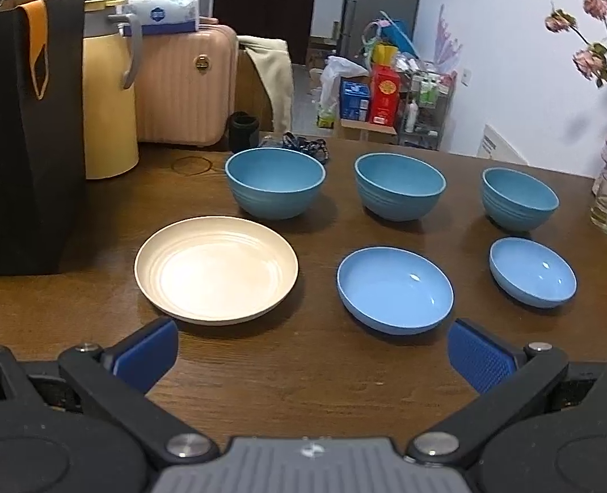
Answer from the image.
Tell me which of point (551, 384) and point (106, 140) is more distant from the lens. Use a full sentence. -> Of point (551, 384) and point (106, 140), the one farther from the camera is point (106, 140).
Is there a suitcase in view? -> Yes, there is.
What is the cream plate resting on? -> The brown wooden table.
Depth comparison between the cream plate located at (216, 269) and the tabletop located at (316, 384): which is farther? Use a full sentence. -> Between the cream plate located at (216, 269) and the tabletop located at (316, 384), the object deeper in the scene is the cream plate.
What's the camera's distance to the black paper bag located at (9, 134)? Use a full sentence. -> The camera depth at the black paper bag located at (9, 134) is 37.1 cm.
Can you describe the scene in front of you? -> A brown wooden table holds three blue bowls in a back row, with a cream plate and two lighter blue dishes in front of them. A pink suitcase, a yellow jug-like container and a tall black object stand toward the left. Behind the table there is a cluttered area with boxes and bottles, and pink flowers show at the upper right.
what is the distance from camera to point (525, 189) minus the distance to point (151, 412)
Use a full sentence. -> Subtracting the depth of point (151, 412) from that of point (525, 189) gives 67.2 cm.
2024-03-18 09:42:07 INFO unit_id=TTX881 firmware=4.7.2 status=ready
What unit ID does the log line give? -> The unit ID in the log line is TTX881.
